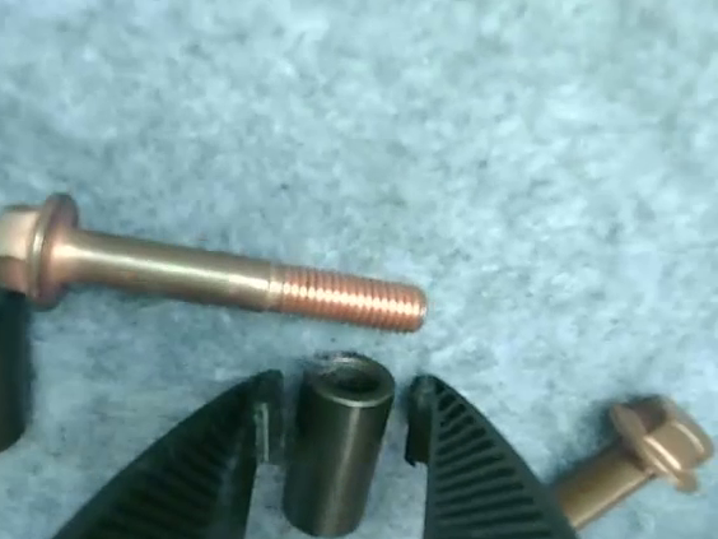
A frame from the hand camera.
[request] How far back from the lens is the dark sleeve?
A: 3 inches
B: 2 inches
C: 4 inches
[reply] C
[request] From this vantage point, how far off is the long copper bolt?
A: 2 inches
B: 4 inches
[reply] B
